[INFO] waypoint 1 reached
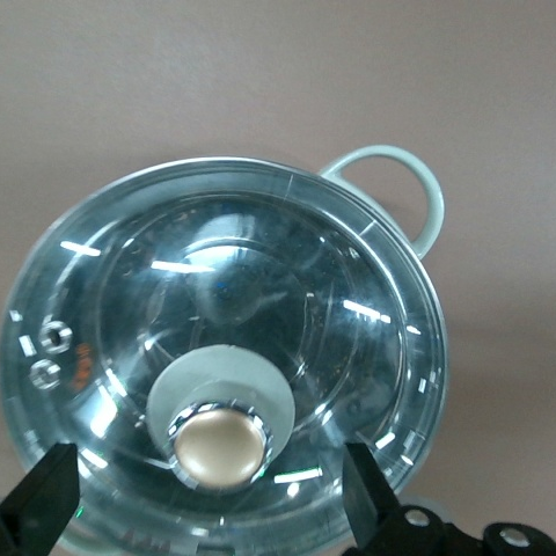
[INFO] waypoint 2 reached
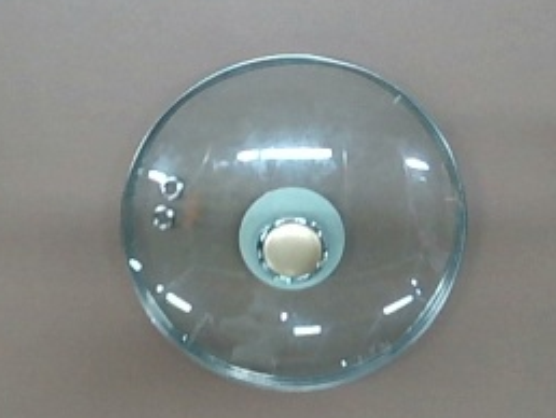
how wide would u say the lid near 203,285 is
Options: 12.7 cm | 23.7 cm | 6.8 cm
23.7 cm

